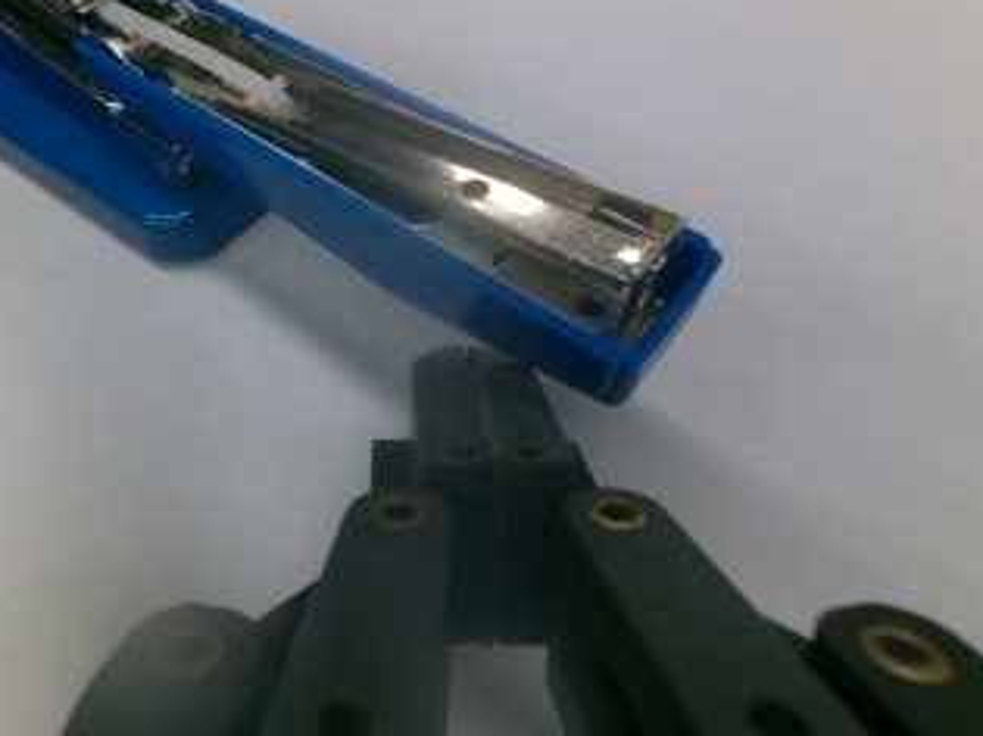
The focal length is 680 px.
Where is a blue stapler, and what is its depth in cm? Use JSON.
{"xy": [173, 113], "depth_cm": 11.6}
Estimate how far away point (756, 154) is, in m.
0.148
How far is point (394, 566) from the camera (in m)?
0.061
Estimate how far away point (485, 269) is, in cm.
9.1
